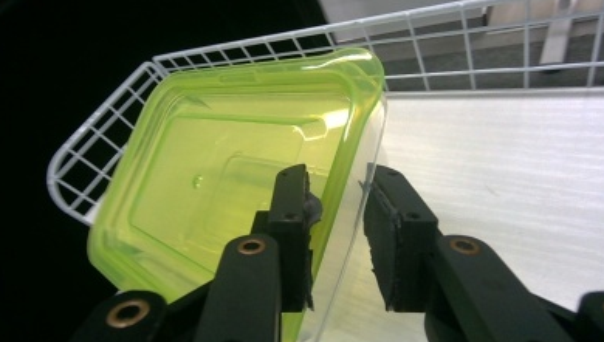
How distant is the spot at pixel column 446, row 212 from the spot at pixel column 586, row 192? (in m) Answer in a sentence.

The spot at pixel column 586, row 192 and the spot at pixel column 446, row 212 sit about 0.05 m from each other.

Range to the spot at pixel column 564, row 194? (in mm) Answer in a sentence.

The camera is separated from the spot at pixel column 564, row 194 by 130 mm.

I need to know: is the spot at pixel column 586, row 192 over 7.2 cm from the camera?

yes

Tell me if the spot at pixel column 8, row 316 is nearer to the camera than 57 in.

yes

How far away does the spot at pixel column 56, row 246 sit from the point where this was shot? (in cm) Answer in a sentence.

In camera coordinates, the spot at pixel column 56, row 246 has a depth of 103 cm.

